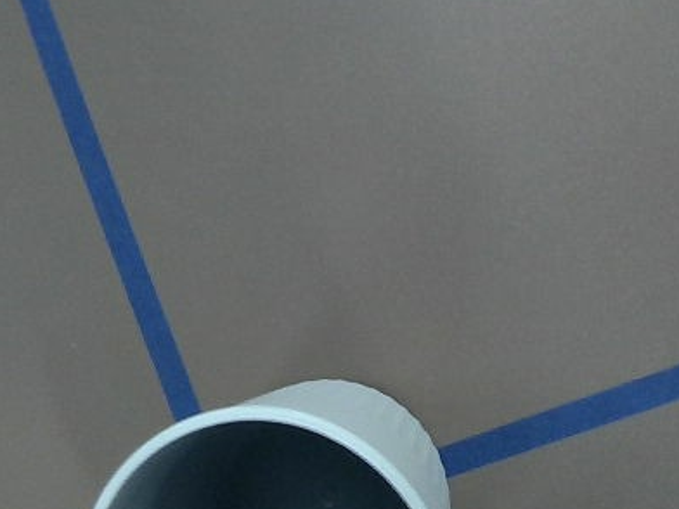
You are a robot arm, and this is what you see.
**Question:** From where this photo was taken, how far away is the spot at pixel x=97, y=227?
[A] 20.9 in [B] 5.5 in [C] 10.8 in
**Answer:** C

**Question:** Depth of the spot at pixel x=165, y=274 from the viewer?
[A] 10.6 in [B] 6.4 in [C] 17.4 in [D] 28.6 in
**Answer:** A

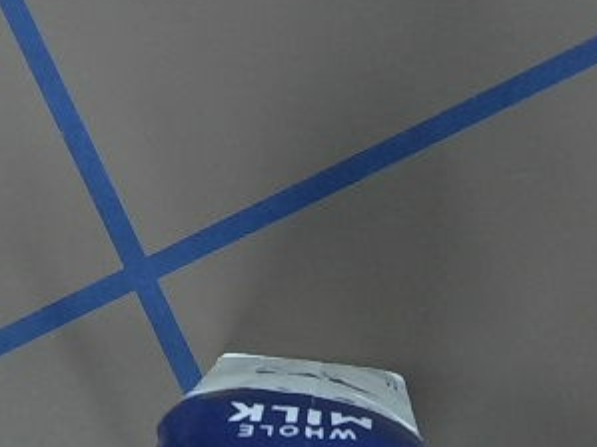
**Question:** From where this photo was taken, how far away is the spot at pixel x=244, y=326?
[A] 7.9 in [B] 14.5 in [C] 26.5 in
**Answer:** B

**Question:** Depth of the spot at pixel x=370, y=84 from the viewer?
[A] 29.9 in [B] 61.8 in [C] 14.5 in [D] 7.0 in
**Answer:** C

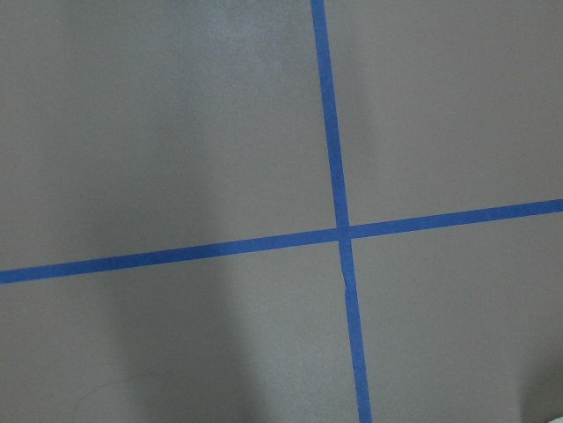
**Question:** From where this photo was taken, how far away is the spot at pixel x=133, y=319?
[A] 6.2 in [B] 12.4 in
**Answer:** B

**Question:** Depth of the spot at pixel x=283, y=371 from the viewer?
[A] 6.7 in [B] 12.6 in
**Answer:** B

